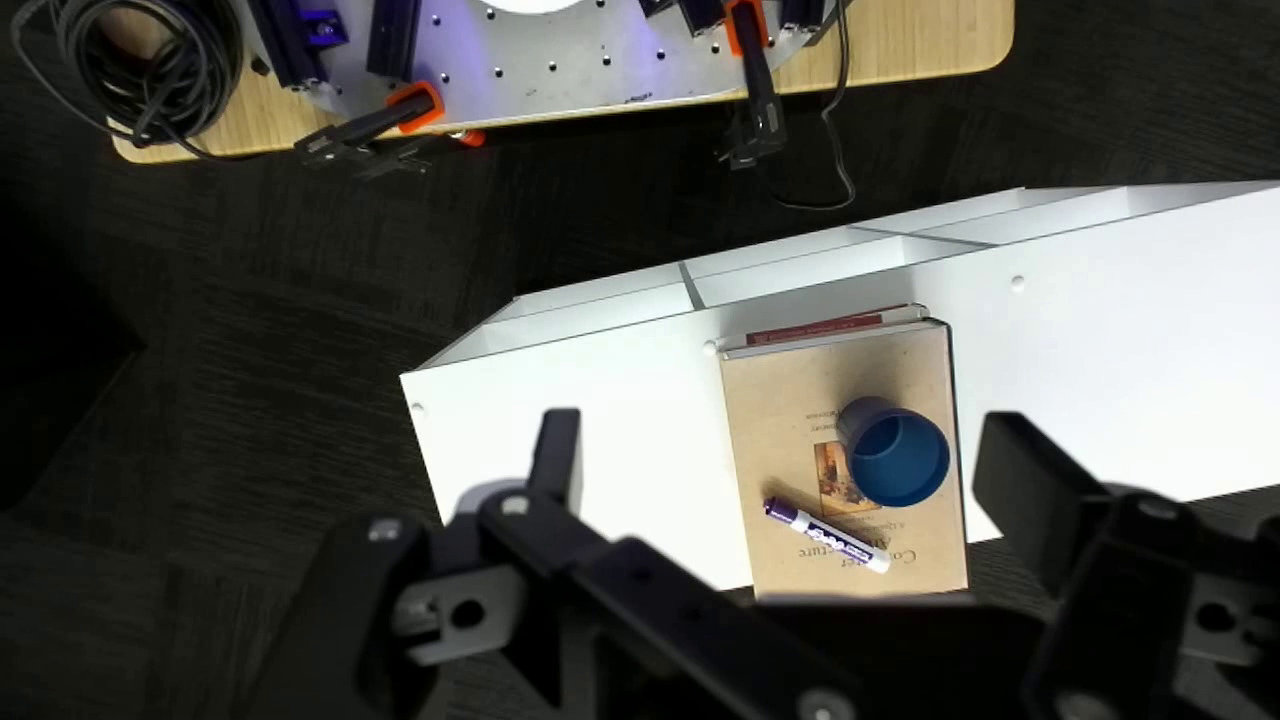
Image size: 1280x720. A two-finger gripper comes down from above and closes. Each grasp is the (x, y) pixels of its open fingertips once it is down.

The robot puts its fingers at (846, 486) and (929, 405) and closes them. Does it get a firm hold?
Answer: Yes

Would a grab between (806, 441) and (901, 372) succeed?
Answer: No

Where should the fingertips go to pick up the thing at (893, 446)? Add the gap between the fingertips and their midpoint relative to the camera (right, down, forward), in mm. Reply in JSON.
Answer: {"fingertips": [[843, 484], [936, 414]], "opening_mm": 90, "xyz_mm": [193, 68, 578]}

